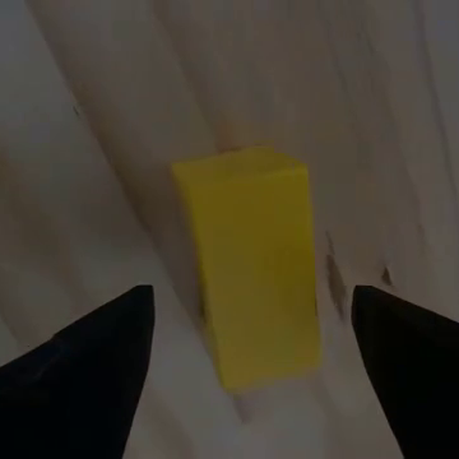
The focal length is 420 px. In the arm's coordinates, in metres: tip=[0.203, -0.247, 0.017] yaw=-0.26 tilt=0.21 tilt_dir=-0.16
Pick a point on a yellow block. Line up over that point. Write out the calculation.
Yellow block: at (251, 260)
Going straight down, the gripper lands at: (256, 302)
Offset right in the picture ~ -0.004 m
Offset up in the picture ~ 0.015 m
Picture right, in the arm's axes = (cos(yaw), sin(yaw)) = (cos(-0.26), sin(-0.26)) = (0.966, -0.257)
Picture up, in the arm's axes = (-sin(yaw), cos(yaw)) = (0.257, 0.966)
Move = offset right * picture right + offset up * picture up = -0.004 * (0.966, -0.257) + 0.015 * (0.257, 0.966) = (0.000, 0.016) m
New position = tip + move = (0.203, -0.247) + (0.000, 0.016) = (0.203, -0.231) m
Distance to move = sqrt(0.000**2 + 0.016**2) = 0.016 m
Lined up before the move (within 0.02 m)? 0.016 < 0.02, so yes
